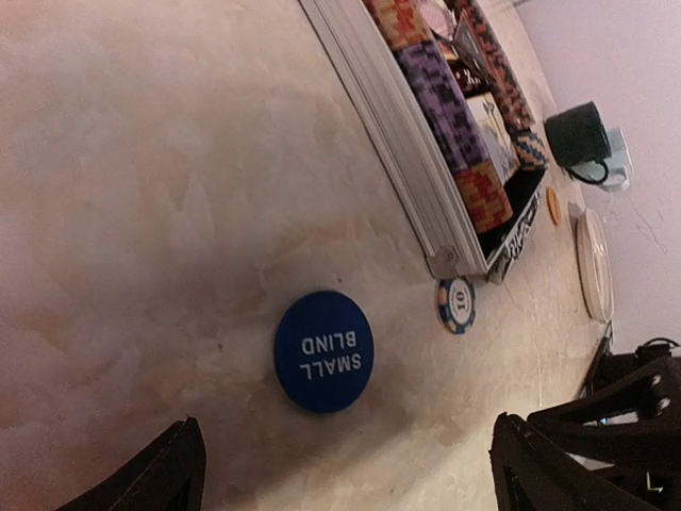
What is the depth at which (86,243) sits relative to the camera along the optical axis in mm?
93

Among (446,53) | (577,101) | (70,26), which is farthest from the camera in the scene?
(577,101)

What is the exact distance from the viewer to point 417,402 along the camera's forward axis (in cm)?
18.0

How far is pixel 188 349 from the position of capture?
0.361 feet

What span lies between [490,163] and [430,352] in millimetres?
105

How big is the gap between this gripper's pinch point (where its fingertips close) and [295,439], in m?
0.044

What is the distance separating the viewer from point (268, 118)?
146mm

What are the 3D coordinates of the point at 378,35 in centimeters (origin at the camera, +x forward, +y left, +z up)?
(15.5, -1.7, 10.3)

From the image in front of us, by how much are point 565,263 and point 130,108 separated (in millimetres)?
479

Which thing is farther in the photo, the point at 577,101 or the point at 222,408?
the point at 577,101

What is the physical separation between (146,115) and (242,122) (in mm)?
39

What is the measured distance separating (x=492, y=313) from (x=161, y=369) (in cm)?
21.8

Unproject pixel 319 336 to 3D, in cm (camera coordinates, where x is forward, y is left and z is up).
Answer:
(14.3, 0.9, -3.1)

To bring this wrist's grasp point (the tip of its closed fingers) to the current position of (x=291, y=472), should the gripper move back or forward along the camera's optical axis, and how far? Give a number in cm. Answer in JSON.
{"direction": "forward", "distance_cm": 3.1}

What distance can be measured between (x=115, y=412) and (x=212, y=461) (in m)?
0.036

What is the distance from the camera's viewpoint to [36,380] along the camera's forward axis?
7.6 centimetres

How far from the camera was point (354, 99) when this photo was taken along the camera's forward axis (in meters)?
0.182

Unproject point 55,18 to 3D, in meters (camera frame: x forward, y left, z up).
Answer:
(0.087, 0.102, 0.085)

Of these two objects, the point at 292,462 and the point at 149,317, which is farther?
the point at 292,462

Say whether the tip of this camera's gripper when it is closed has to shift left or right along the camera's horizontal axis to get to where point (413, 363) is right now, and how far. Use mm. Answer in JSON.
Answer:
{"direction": "right", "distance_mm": 35}

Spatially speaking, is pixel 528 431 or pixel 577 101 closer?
pixel 528 431

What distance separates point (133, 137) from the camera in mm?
107

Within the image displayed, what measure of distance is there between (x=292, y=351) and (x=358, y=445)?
0.056 meters

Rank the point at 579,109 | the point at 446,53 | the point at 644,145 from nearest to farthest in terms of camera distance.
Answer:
the point at 446,53 < the point at 579,109 < the point at 644,145

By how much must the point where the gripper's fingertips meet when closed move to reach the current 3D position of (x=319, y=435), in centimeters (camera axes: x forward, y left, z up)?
(4.3, 1.0, -2.0)

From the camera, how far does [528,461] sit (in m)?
0.071

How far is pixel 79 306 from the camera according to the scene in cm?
8.9
